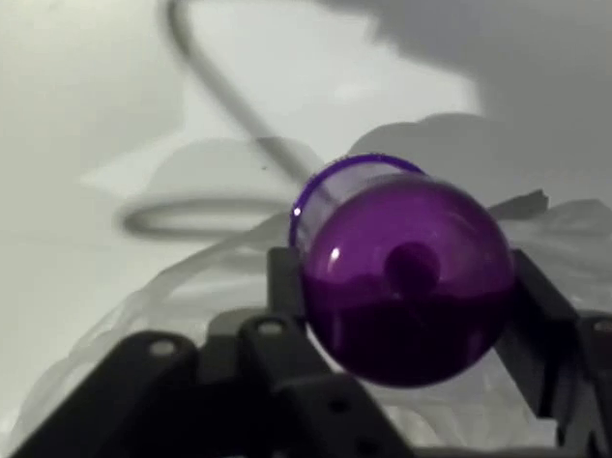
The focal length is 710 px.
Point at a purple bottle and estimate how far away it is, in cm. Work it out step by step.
Pixel: (396, 238)
Edge pixels: (304, 291), (507, 242)
Span in the image = √((507 - 304)² + (291 - 242)²) = 209 px
Actual span ≈ 4.3 cm
Depth = focal length × actual span / span in the image = 710 × 4.3 / 209 = 14.6 cm
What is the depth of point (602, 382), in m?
0.102
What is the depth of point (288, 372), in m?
0.111
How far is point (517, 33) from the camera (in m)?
0.246
